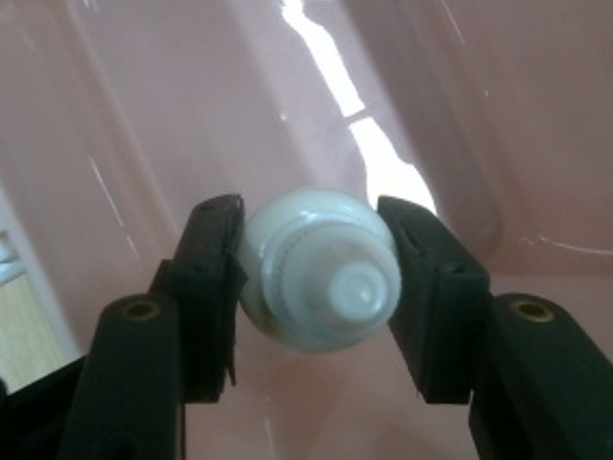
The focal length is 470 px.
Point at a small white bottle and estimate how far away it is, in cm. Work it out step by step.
Position in the image: (318, 251)
Edge pixels: (248, 275), (395, 263)
Apparent size = sqrt((395 - 248)^2 + (275 - 263)^2) = 147 px
True size ≈ 2.5 cm
Distance = focal length * true size / apparent size = 470 * 2.5 / 147 = 8.0 cm
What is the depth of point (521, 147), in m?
0.197
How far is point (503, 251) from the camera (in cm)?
22.0
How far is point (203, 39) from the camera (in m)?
0.218
